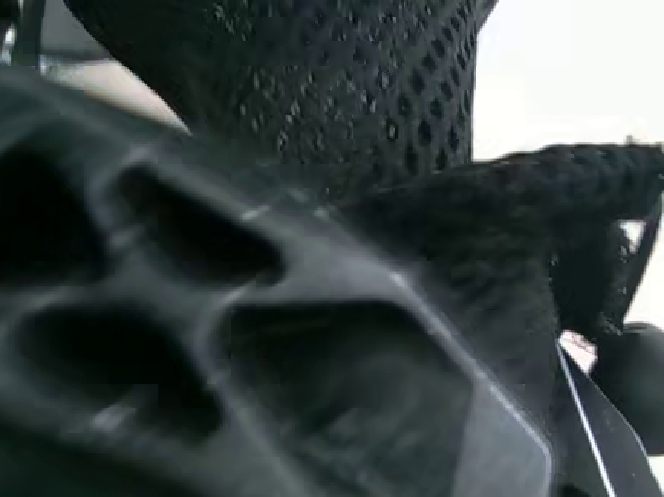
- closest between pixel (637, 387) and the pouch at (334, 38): The pouch at (334, 38).
